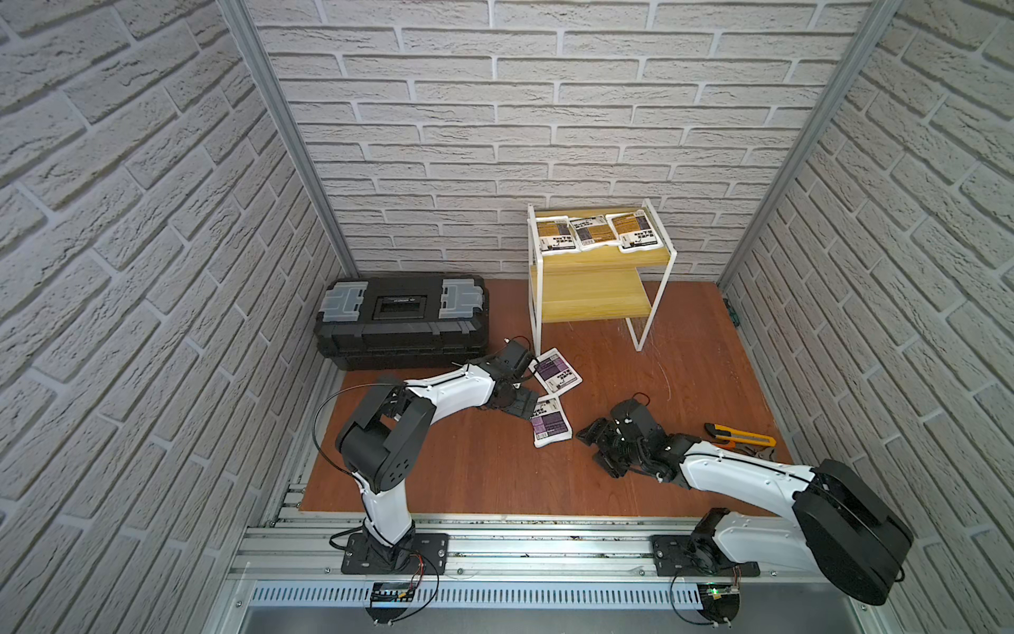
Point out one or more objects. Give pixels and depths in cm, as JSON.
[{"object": "black plastic toolbox", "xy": [363, 322], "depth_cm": 90.4}, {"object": "yellow utility knife", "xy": [716, 430], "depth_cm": 90.7}]
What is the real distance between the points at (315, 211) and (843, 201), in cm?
124.8
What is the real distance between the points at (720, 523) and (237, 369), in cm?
93.0
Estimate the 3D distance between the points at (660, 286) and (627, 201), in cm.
30.8
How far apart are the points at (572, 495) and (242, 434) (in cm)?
68.6
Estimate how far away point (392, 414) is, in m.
0.541
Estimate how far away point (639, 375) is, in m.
1.022
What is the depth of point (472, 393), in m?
0.629
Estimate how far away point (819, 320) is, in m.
0.862
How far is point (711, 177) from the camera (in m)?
0.987
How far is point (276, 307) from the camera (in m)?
0.858
